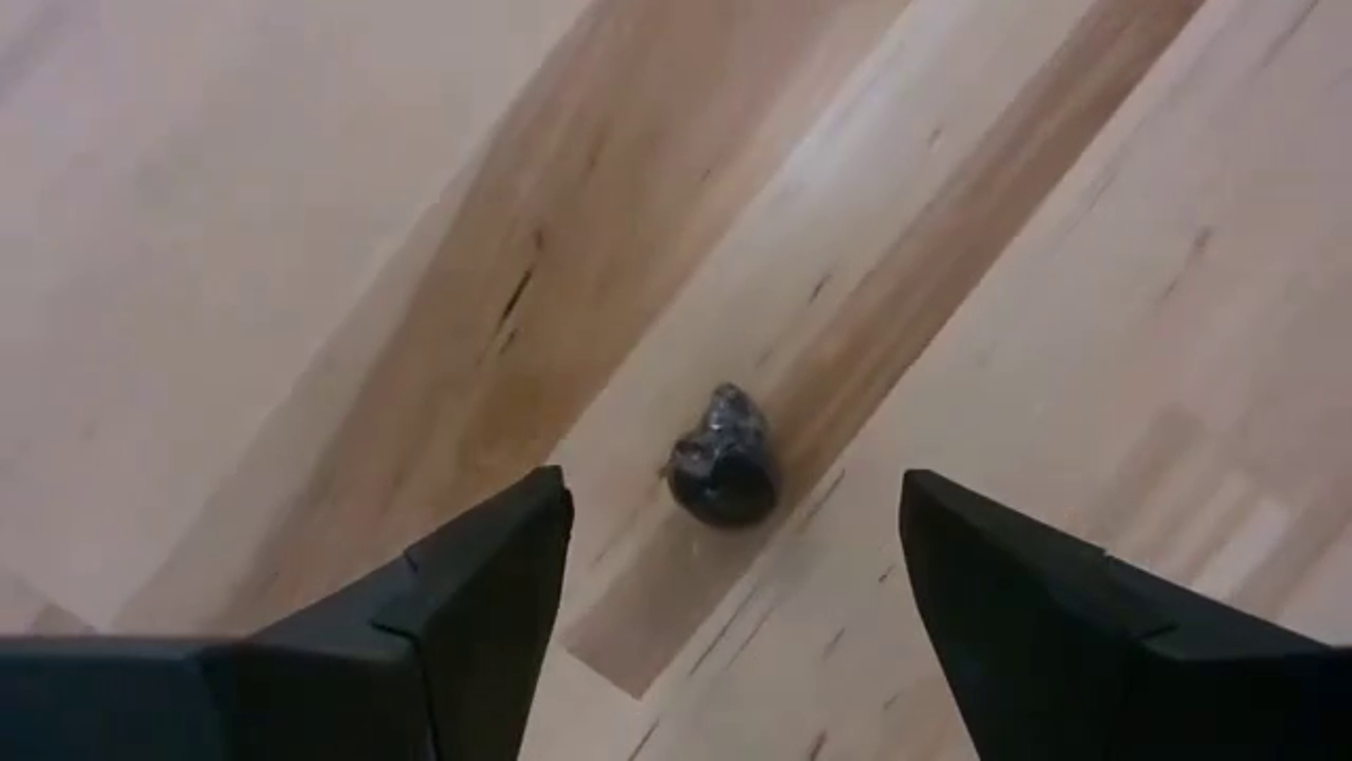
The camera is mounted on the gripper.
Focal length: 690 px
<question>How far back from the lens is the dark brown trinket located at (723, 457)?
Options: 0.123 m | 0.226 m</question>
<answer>0.123 m</answer>
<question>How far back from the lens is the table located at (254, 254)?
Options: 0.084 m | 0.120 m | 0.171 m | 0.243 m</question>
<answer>0.120 m</answer>
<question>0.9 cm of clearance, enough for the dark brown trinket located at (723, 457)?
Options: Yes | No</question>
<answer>No</answer>
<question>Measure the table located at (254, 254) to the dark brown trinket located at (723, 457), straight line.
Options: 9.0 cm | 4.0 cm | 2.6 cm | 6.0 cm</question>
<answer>9.0 cm</answer>
